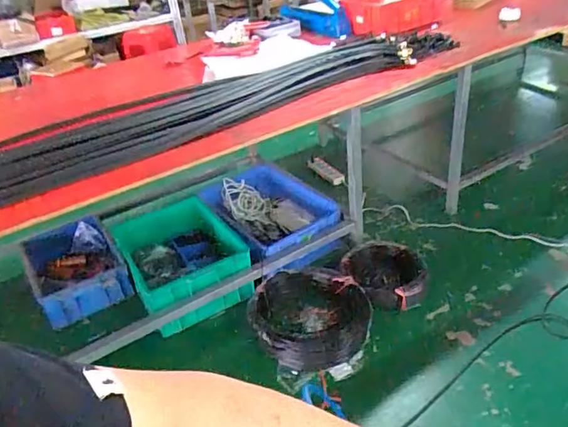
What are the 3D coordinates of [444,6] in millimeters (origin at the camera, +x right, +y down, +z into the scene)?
(780, -1002, 2362)

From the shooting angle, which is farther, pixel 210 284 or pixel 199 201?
pixel 199 201

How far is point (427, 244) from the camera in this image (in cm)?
200.1

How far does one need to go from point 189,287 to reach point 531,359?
1149 millimetres

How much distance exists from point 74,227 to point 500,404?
1.751m

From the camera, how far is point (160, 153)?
1.413 metres

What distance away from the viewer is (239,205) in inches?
90.65

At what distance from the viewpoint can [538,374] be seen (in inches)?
58.83

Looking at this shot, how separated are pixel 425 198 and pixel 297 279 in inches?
31.14

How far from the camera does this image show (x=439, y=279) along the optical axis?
186.5cm

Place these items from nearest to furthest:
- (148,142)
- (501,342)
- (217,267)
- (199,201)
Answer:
(148,142)
(501,342)
(217,267)
(199,201)

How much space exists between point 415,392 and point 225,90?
3.703ft

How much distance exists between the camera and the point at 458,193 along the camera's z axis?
217.8 cm

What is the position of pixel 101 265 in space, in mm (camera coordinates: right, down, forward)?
(-794, 225, 2117)

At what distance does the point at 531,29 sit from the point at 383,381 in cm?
146.9

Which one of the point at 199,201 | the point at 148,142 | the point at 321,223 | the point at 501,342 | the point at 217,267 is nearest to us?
the point at 148,142

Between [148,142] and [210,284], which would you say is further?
[210,284]

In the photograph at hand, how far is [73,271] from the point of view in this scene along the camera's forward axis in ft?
6.946

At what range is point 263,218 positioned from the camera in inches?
89.98

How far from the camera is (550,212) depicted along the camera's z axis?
2.149m

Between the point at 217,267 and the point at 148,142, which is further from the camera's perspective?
the point at 217,267

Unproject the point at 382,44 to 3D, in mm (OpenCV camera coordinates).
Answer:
(352, -602, 1735)

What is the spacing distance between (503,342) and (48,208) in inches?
56.63
